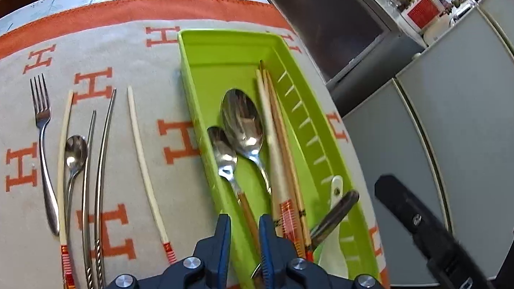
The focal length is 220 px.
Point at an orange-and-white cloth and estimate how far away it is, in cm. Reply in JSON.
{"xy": [95, 48], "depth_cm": 19.3}
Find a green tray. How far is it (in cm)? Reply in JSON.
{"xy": [219, 61], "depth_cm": 22.7}
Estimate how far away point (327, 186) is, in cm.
19.9
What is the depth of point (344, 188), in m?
0.18
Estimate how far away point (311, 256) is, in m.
0.17
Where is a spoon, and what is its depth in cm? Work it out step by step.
Position in the image: (239, 113)
Opposite edges: (232, 145), (263, 138)
Apparent size = √((263 − 232)² + (145 − 138)²) = 32 px
Real size ≈ 2.9 cm
Depth = focal length × real size / apparent size = 220 × 2.9 / 32 = 19.9 cm
